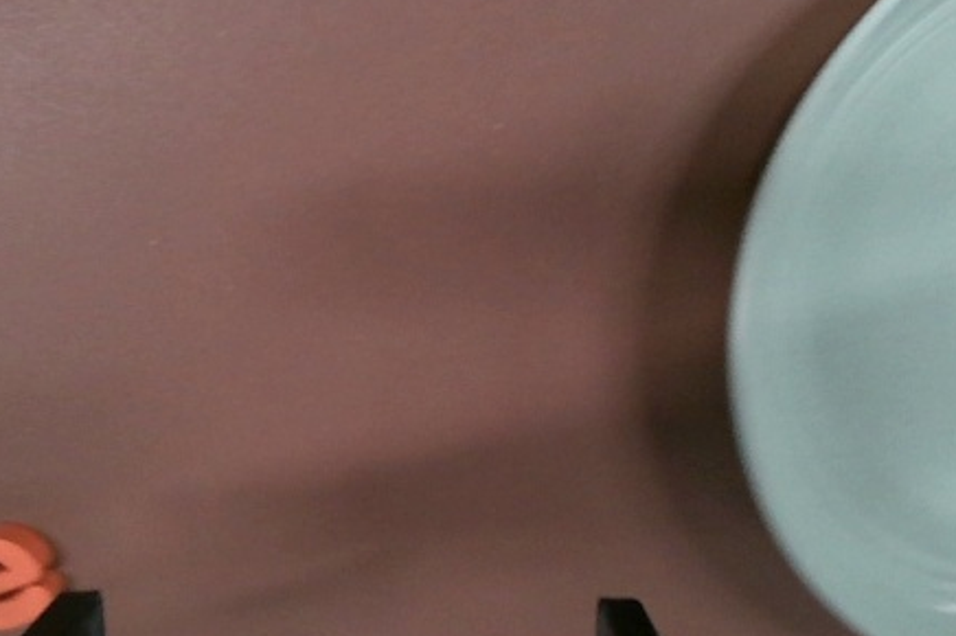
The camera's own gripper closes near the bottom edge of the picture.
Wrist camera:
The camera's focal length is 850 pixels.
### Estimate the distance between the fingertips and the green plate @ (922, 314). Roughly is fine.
About 16 centimeters from the green plate @ (922, 314).

